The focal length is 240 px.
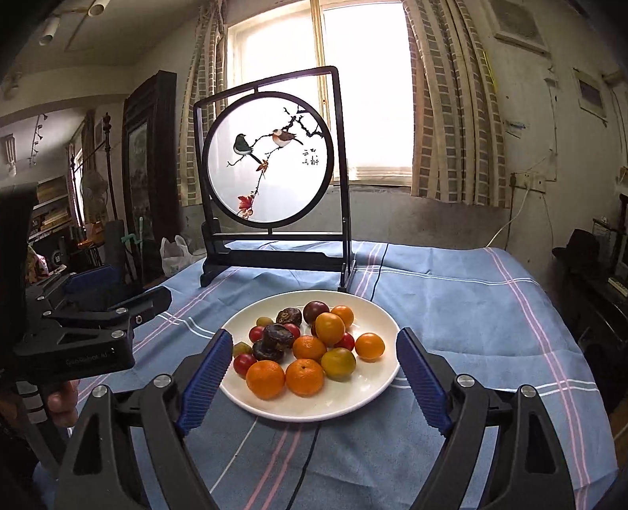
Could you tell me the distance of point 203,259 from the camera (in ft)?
2.290

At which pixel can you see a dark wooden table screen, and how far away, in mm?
(270,163), 479 mm

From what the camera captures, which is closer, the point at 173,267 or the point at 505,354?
the point at 505,354

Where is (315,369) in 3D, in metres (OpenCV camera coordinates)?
(0.001, 0.126, 0.250)

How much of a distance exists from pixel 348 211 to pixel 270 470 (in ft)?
1.413

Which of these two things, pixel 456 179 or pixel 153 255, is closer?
pixel 456 179

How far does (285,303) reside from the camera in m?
0.411

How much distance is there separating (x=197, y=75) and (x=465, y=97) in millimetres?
1361

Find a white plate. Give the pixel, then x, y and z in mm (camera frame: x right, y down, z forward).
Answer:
(375, 391), at (62, 138, 215)

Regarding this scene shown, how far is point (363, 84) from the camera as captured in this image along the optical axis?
97.5 centimetres

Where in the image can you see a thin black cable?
(304,470)

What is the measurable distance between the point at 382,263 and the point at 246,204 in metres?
0.349

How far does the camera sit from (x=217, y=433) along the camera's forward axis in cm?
20.1

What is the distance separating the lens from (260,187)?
1.646 feet

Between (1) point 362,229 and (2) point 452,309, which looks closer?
(2) point 452,309

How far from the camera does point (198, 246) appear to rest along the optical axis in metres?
1.510

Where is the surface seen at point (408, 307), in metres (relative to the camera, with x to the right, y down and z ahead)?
(0.170, 0.093, 0.408)

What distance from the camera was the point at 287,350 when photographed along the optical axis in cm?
31.9

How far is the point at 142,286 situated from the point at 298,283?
1.718 metres

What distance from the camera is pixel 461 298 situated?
407 mm
